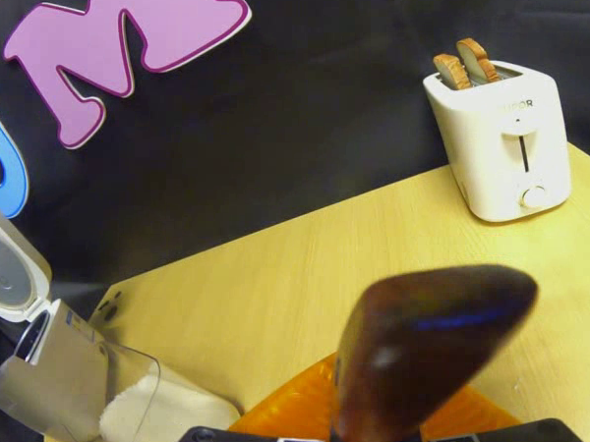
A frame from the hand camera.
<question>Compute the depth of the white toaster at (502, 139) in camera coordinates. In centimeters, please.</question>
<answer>approximately 22.0 cm</answer>
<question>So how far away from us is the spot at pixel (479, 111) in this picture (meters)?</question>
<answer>approximately 0.218 m</answer>
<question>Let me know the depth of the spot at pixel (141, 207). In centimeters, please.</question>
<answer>approximately 51.7 cm</answer>
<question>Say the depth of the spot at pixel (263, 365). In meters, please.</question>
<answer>approximately 0.304 m</answer>
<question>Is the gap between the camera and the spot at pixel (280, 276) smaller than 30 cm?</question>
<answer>no</answer>
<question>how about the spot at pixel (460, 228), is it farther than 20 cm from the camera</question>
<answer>yes</answer>
